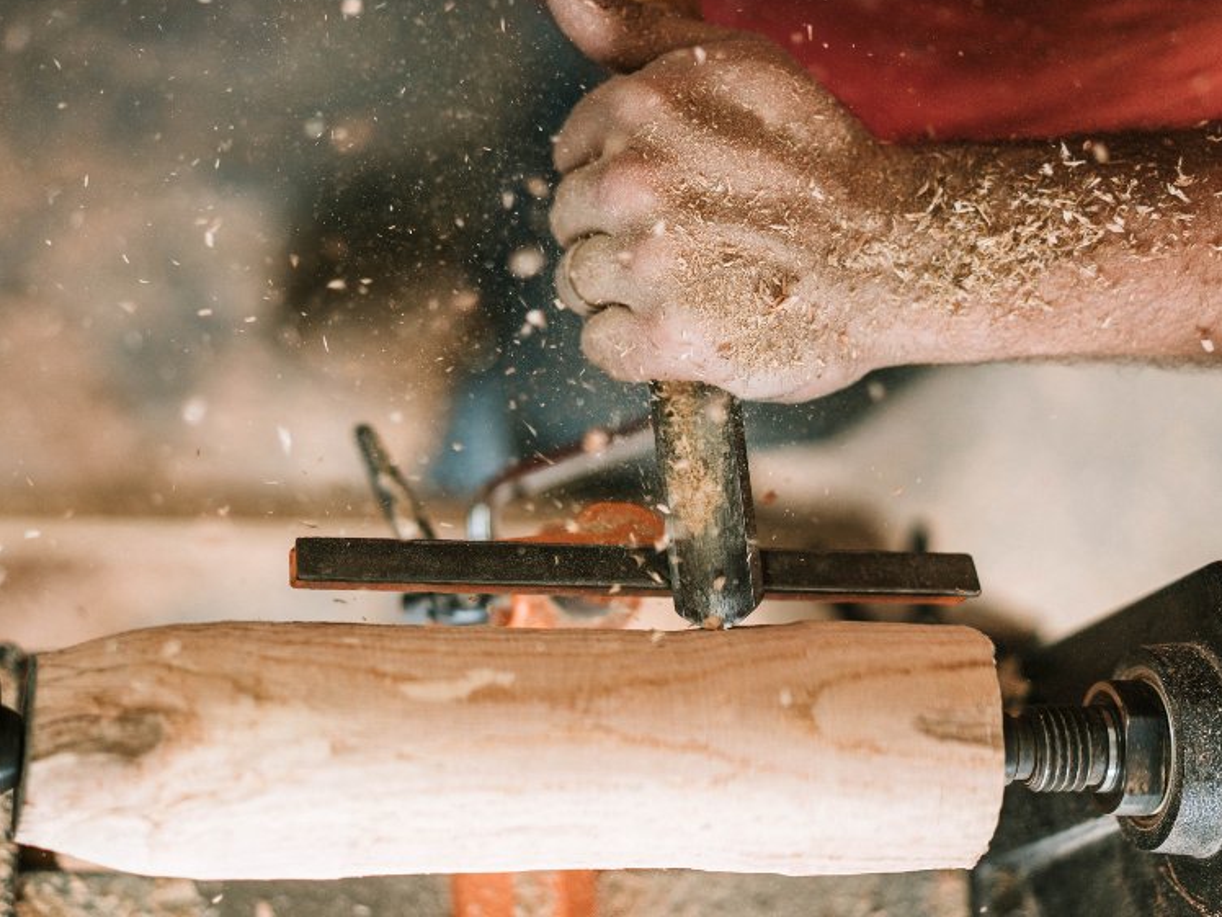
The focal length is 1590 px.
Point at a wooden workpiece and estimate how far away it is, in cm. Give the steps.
Position in the image: (517, 754)
Opposite edges: (35, 754), (999, 746)
Size in the image = sqrt((999 - 35)**2 + (754 - 746)**2) = 964 px
Actual size ~ 28.8 cm
Distance from the camera = focal length * actual size / size in the image = 1590 * 28.8 / 964 = 47.5 cm
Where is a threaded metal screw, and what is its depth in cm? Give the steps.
Position in the image: (1064, 749)
Opposite edges: (1005, 746), (1121, 752)
Size in the image = sqrt((1121 - 1005)**2 + (752 - 746)**2) = 116 px
Actual size ~ 3.8 cm
Distance from the camera = focal length * actual size / size in the image = 1590 * 3.8 / 116 = 52.1 cm
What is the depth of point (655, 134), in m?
0.596
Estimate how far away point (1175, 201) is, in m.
0.623
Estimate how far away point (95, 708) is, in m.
0.460
